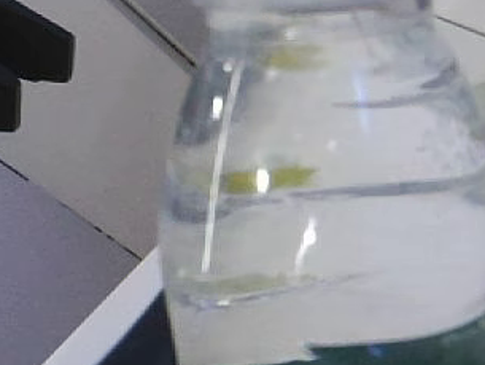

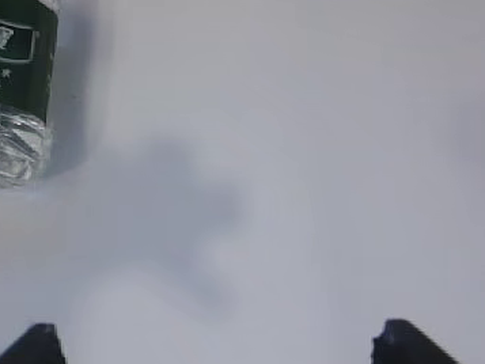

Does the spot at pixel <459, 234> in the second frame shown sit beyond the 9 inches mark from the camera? Yes.
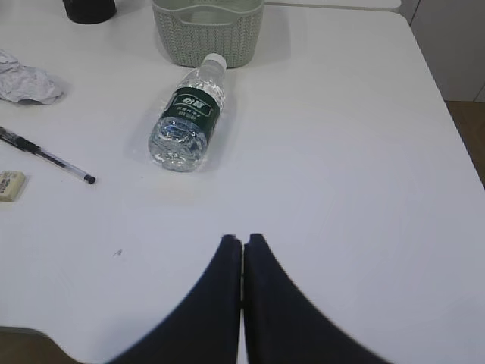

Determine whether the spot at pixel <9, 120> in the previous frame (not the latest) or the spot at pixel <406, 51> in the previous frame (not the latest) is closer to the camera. The spot at pixel <9, 120> in the previous frame (not the latest).
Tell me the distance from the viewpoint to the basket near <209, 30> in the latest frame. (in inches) 19.3 inches.
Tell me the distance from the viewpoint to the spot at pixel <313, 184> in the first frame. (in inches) 3.4 inches.
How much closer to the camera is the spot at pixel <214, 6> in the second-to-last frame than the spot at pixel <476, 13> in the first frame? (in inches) 15.3 inches.
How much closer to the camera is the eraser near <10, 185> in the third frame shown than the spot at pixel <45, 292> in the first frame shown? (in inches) 49.2 inches.
